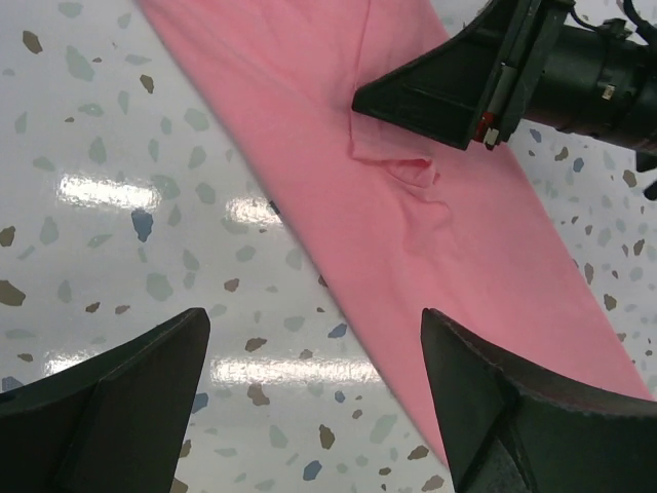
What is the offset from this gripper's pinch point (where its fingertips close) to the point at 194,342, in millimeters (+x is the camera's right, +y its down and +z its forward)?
(-38, 6, -16)

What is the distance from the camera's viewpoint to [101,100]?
0.821 feet

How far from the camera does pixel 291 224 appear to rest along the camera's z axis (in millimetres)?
289

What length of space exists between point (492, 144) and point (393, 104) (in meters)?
0.066

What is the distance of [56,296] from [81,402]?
21.0 cm

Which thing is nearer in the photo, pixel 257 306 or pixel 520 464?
pixel 520 464

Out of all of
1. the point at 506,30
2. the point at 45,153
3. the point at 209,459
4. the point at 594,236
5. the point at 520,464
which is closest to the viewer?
the point at 520,464

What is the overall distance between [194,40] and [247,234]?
0.445 ft

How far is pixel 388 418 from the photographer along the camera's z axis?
0.313 meters

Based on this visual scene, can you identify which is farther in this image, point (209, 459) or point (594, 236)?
point (594, 236)

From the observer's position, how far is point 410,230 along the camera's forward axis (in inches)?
12.59

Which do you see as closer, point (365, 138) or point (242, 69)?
point (242, 69)

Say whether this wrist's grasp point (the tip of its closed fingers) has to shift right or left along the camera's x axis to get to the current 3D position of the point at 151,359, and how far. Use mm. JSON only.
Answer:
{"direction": "left", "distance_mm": 38}

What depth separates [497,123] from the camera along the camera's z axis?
0.791 feet

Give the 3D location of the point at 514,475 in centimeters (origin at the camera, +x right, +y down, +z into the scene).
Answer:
(3.4, 4.2, 7.4)

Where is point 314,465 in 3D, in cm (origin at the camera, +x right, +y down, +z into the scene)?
(-1.5, 15.9, 29.3)

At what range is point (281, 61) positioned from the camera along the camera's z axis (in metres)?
0.288

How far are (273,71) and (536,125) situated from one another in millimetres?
241

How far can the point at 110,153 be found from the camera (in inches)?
9.91

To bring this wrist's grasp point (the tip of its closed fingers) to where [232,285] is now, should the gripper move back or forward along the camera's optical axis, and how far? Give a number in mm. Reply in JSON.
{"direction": "forward", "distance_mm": 127}

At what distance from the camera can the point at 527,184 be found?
35.9cm

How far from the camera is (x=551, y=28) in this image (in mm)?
209

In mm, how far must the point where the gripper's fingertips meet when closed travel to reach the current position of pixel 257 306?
141

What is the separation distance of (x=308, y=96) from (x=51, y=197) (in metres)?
0.181

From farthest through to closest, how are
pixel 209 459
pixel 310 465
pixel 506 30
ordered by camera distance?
pixel 310 465 > pixel 209 459 > pixel 506 30

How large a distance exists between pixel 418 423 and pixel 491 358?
25.6cm

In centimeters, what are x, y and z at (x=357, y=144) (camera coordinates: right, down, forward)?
(1.7, -7.8, 29.7)
